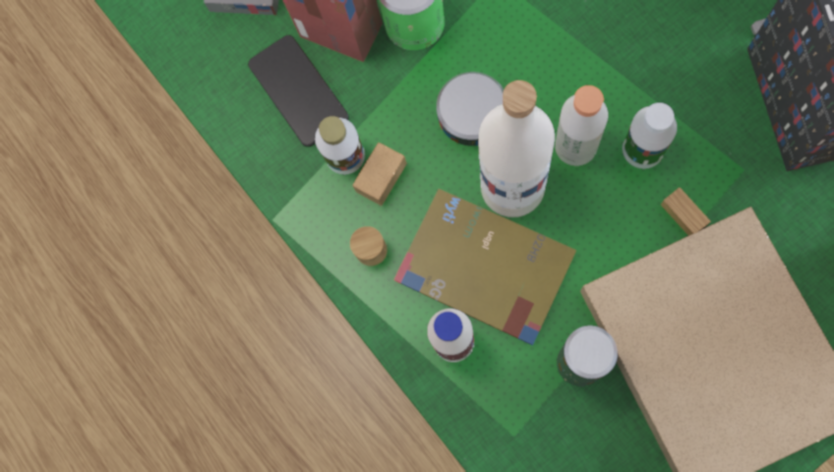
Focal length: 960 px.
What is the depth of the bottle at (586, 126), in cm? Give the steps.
Real size ≈ 4.8 cm
Opposite edges: (560, 118), (602, 132)
Size in the image = √((602 - 560)² + (132 - 118)²) = 44 px
Distance from the camera = focal length × real size / size in the image = 960 × 4.8 / 44 = 104.7 cm
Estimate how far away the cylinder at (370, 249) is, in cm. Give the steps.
Real size ≈ 4.6 cm
Opposite edges: (357, 229), (379, 262)
Size in the image = √((379 - 357)² + (262 - 229)²) = 40 px
Distance from the camera = focal length × real size / size in the image = 960 × 4.6 / 40 = 110.4 cm
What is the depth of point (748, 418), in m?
1.04
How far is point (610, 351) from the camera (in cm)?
96.9
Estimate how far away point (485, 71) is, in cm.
118.7
